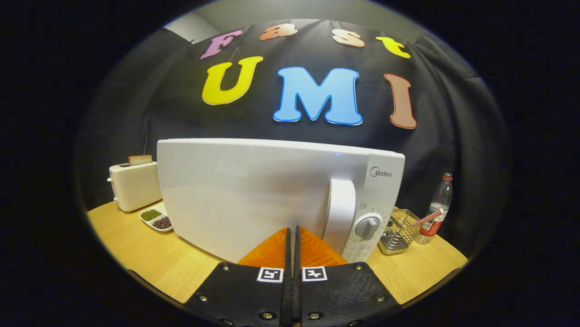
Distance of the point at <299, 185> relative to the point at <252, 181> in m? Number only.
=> 0.046
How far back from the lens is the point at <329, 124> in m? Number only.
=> 0.482
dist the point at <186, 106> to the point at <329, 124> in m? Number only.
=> 0.672
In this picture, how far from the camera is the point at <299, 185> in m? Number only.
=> 0.137
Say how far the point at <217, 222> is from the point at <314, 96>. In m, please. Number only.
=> 0.515
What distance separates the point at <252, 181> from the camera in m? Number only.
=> 0.142
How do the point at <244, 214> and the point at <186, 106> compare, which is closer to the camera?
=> point at <244, 214>
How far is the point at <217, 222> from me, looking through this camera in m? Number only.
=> 0.163
